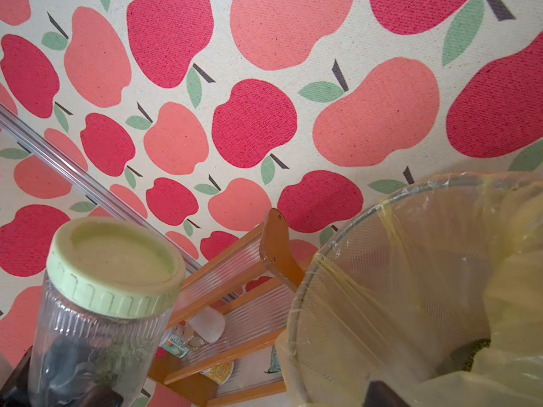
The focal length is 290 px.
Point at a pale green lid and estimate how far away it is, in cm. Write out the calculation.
Position in the image: (115, 268)
Opposite edges: (50, 250), (180, 286)
Apparent size = √((180 - 50)² + (286 - 250)²) = 135 px
Actual size ≈ 7.2 cm
Distance from the camera = focal length · actual size / apparent size = 290 · 7.2 / 135 = 15.5 cm
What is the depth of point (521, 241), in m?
0.188
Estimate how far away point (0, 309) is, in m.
0.646
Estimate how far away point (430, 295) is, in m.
0.348
